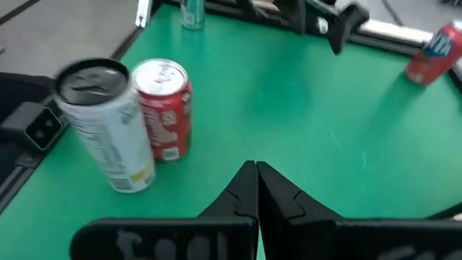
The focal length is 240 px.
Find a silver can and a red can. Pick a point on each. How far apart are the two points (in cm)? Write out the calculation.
Silver can: pixel (108, 123), depth: about 18.1 cm
Red can: pixel (165, 108), depth: about 23.5 cm
Gap across the image: about 3.3 cm
Depth gap = 23.5 - 18.1 = 5.4 cm
Distance = sqrt(gap across the image^2 + depth gap^2) = sqrt(3.3^2 + 5.4^2) = 6.3 cm
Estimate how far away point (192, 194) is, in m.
0.295
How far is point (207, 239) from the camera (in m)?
0.034
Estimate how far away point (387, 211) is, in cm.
32.0
